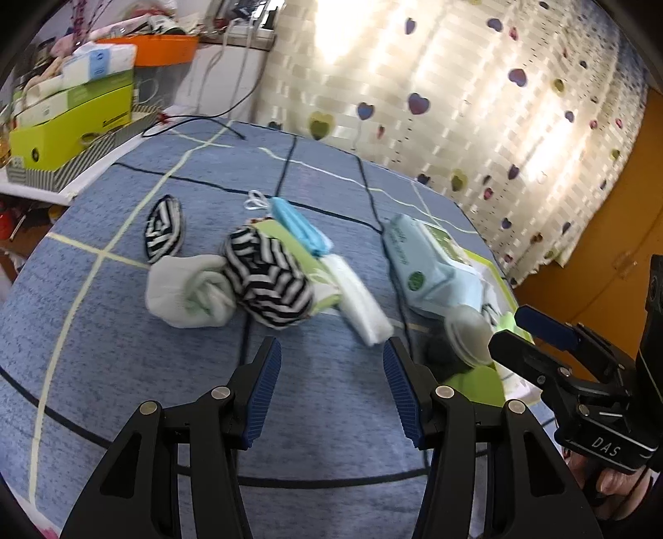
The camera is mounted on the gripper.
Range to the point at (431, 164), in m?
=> 0.659 m
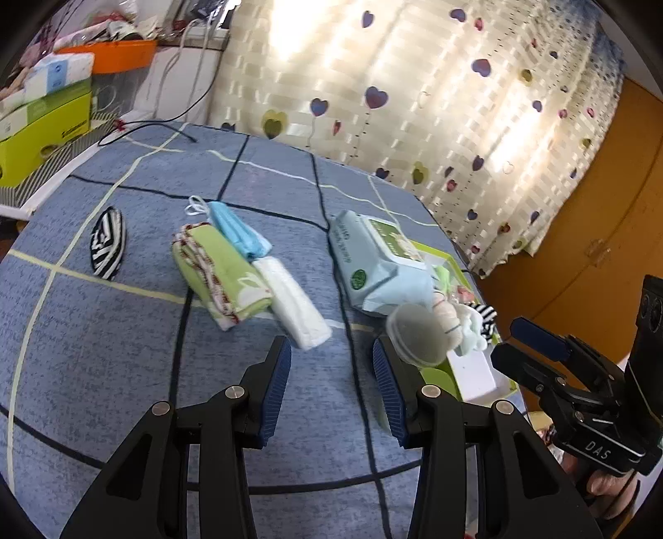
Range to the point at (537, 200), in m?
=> 0.734 m
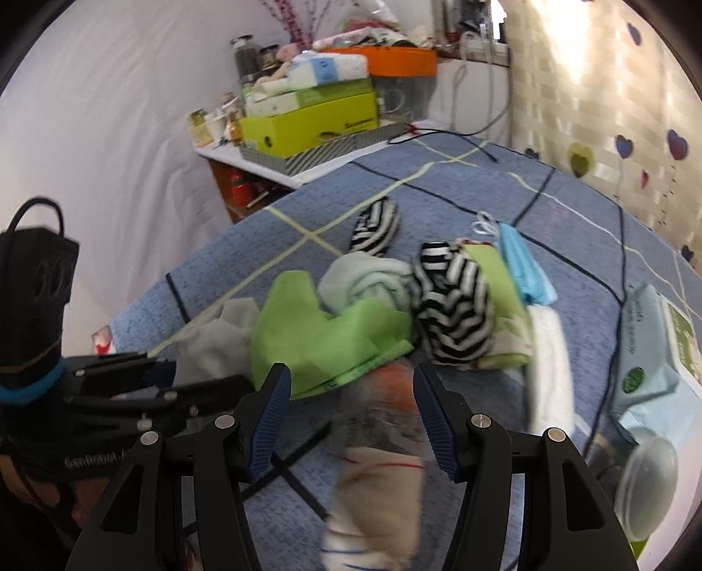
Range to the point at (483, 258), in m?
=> 0.198 m
